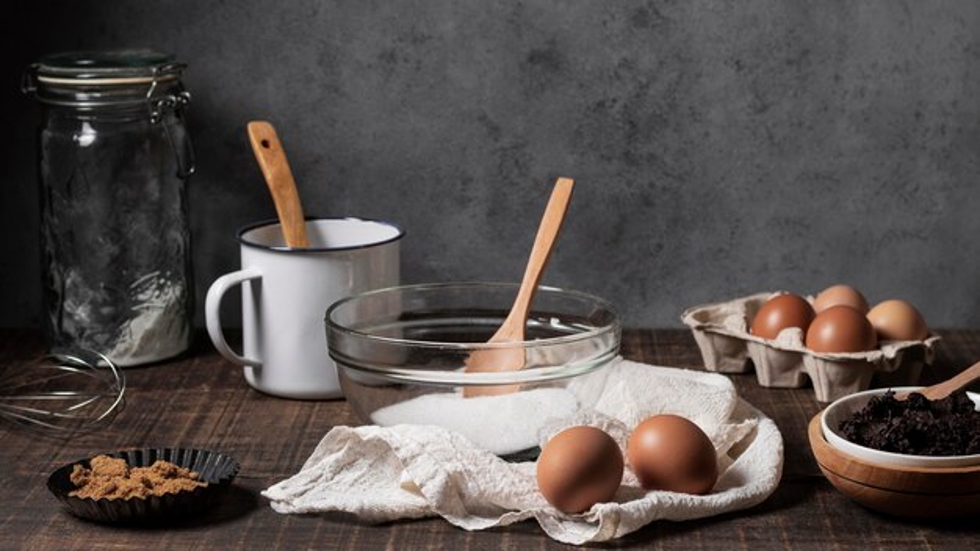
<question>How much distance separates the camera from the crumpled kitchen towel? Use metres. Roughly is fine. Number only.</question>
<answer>1.3</answer>
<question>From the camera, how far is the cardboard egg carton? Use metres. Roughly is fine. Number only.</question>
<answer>1.5</answer>
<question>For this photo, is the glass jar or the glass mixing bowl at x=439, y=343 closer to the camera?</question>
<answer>glass mixing bowl</answer>
